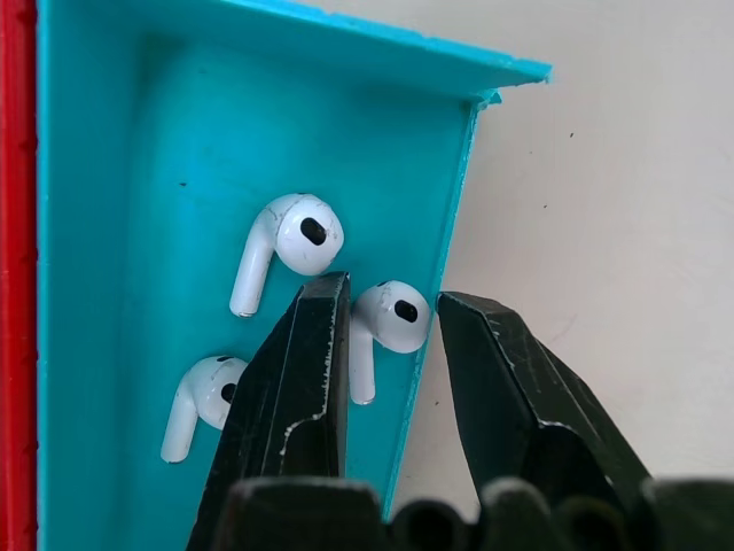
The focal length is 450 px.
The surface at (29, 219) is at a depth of 6.7 centimetres.
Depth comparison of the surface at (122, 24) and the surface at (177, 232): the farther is the surface at (177, 232).
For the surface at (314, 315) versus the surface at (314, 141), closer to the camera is the surface at (314, 315).
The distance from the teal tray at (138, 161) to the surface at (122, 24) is 2.5 centimetres.
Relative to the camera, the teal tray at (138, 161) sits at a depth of 9.3 centimetres.
